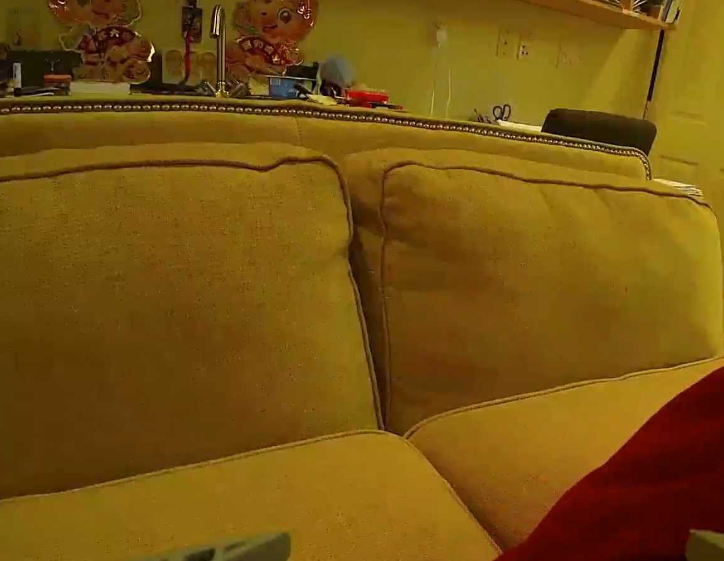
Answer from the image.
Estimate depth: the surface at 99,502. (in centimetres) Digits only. 45.6
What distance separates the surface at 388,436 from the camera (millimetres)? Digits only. 572
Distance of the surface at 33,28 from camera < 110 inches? yes
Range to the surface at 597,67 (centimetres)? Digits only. 270.1
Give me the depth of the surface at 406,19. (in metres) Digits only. 2.298
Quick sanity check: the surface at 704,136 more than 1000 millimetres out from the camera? yes
